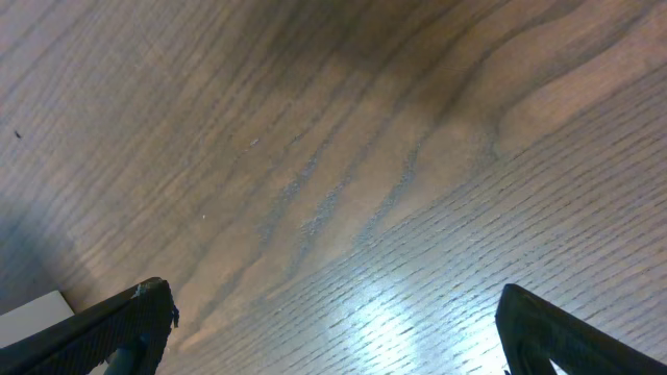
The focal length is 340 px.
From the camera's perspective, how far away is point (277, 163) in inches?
7.01

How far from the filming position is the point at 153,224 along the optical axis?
0.205 metres

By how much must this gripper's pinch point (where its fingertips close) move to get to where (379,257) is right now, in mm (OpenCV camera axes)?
(26, 2, 79)

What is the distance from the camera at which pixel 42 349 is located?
6.2 centimetres

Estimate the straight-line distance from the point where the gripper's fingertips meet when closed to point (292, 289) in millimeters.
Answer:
100

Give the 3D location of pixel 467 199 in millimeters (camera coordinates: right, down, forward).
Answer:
(64, 6, 158)

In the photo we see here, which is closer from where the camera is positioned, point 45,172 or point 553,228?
point 553,228

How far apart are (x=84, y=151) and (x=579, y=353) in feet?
0.827

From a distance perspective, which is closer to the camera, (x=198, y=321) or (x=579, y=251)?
(x=579, y=251)

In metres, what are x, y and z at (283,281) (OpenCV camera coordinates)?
(-0.026, 0.054, 0.191)

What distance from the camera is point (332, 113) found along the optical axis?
6.53 inches

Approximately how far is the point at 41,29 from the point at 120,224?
0.124 m

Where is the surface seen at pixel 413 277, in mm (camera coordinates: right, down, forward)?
(42, 46, 171)

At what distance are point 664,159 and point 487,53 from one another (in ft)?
0.272

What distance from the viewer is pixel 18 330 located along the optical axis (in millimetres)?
206

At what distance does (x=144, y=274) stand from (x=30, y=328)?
0.255 ft

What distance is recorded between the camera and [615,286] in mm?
149

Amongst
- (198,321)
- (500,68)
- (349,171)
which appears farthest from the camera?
(198,321)

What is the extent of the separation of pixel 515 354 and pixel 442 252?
0.083m

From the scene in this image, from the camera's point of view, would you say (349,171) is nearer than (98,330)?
No

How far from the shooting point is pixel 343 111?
16.5 cm

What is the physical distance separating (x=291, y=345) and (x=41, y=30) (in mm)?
238

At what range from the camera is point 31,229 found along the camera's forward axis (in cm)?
23.2

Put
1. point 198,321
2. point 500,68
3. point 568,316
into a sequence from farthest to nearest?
point 198,321
point 500,68
point 568,316

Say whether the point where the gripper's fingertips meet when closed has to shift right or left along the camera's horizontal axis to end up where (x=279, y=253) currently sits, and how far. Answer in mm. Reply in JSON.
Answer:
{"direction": "left", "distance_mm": 28}

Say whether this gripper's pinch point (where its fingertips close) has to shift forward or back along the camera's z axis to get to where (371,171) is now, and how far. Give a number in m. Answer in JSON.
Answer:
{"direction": "forward", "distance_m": 0.072}

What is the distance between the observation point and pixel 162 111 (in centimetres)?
18.9
